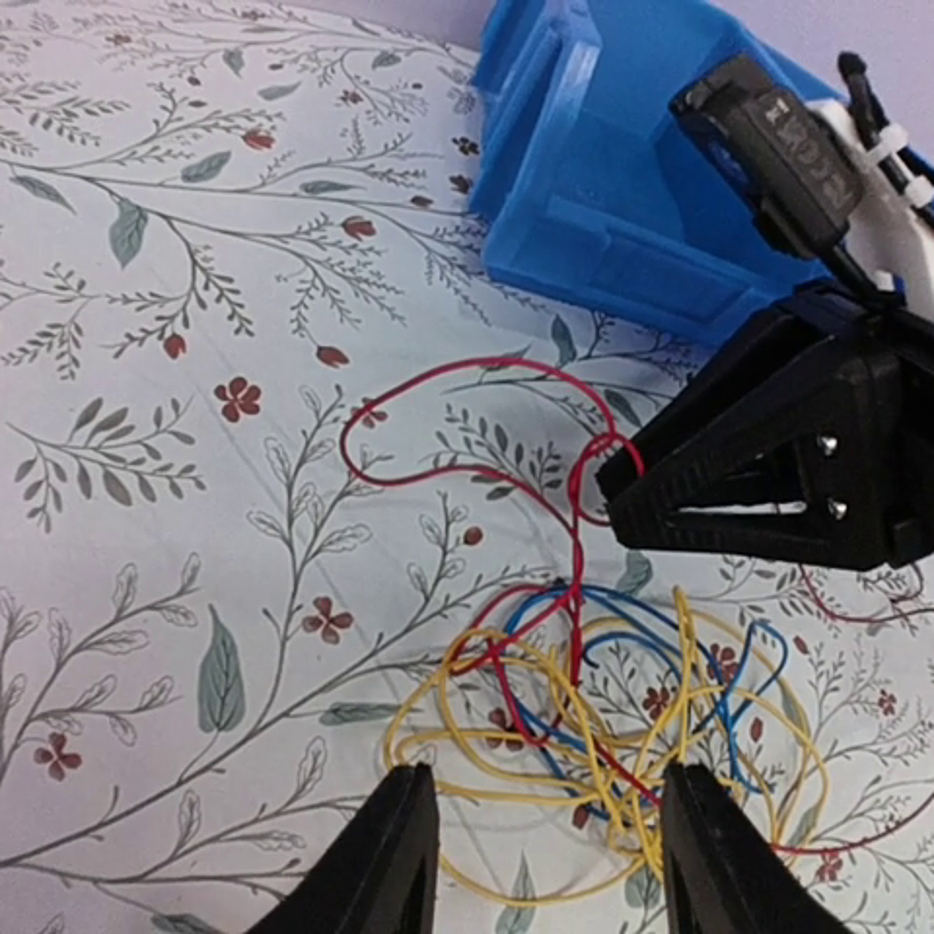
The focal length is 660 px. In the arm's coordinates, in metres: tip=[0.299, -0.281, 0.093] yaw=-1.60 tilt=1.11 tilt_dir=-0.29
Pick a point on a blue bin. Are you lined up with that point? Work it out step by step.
Blue bin: pixel (582, 232)
Going straight down, the gripper lands at: (394, 815)
Error right in the picture ≈ 0.030 m
Error up in the picture ≈ 0.195 m
Picture right, in the arm's axes = (cos(yaw), sin(yaw)) = (cos(-1.60), sin(-1.60)) = (-0.029, -1.000)
Picture up, in the arm's axes = (-sin(yaw), cos(yaw)) = (1.000, -0.029)
Move = error right * picture right + error up * picture up = 0.030 * (-0.029, -1.000) + 0.195 * (1.000, -0.029) = (0.194, -0.036) m
Goal = tip + move = (0.299, -0.281) + (0.194, -0.036) = (0.493, -0.317) m
Distance to move = sqrt(0.194^2 + (-0.036)^2) = 0.197 m
Lined up (within 0.02 m)? 0.197 >= 0.02, so no
